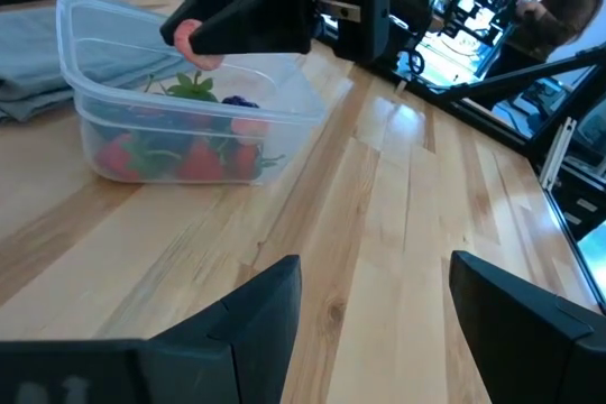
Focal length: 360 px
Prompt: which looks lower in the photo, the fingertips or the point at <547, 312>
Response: the point at <547, 312>

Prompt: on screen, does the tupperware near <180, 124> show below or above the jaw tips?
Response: above

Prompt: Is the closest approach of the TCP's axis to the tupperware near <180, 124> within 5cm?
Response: no

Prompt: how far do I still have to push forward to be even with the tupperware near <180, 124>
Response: 13.4cm

